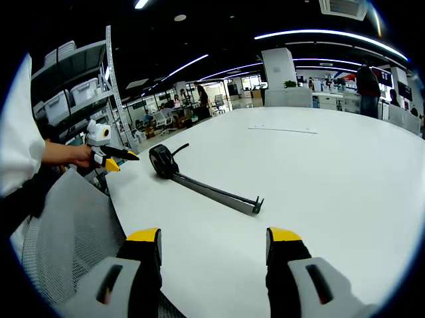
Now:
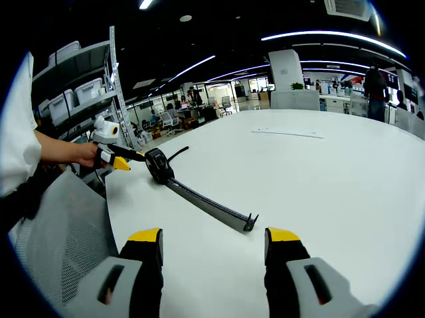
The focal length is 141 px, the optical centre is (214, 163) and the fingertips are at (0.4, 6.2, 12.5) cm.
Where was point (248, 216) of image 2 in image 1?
[255, 200]
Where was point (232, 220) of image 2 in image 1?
[240, 204]
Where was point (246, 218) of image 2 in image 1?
[254, 202]
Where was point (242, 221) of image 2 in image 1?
[250, 205]
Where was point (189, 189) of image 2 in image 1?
[195, 182]
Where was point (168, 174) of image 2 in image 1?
[173, 169]
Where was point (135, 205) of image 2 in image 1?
[142, 200]
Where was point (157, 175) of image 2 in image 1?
[162, 170]
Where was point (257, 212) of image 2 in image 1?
[263, 197]
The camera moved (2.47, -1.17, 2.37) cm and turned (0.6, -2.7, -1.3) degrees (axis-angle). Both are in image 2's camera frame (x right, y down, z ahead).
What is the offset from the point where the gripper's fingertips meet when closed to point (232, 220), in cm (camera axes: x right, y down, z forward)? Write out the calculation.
In image 1: (240, 204)
Lens distortion: small
Without the rotation = (240, 204) rotated by (-0.6, 2.7, 1.3) degrees = (246, 207)
Parallax in x = 246 - 232 = 14 px
Pixels from centre = 246 - 214 = 32 px
Depth = (focal length * move right - pixels from centre * move ahead) / parallax = (141 * 2.47 - 32 * 2.37) / 14 = (348.27 - 75.84) / 14 = 272.43 / 14 = 19.5 cm
Right of the camera ≈ 2.6 cm
Down from the camera ≈ 8.3 cm
From the fingertips = (right, down, depth) - fingertips = (2.6, 8.3, 19.5) - (0.4, 6.2, 12.5) = (2.2, 2.1, 7.0) cm
Between the fingers? no
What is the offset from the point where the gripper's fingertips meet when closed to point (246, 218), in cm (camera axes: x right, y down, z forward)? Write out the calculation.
In image 1: (254, 202)
Lens distortion: small
Without the rotation = (254, 202) rotated by (-0.6, 2.7, 1.3) degrees = (260, 205)
Parallax in x = 260 - 246 = 14 px
Pixels from centre = 260 - 214 = 46 px
Depth = (focal length * move right - pixels from centre * move ahead) / parallax = (141 * 2.47 - 46 * 2.37) / 14 = (348.27 - 109.02) / 14 = 239.25 / 14 = 17.1 cm
Right of the camera ≈ 4.1 cm
Down from the camera ≈ 7.2 cm
From the fingertips = (right, down, depth) - fingertips = (4.1, 7.2, 17.1) - (0.4, 6.2, 12.5) = (3.7, 1.0, 4.6) cm
Between the fingers? no
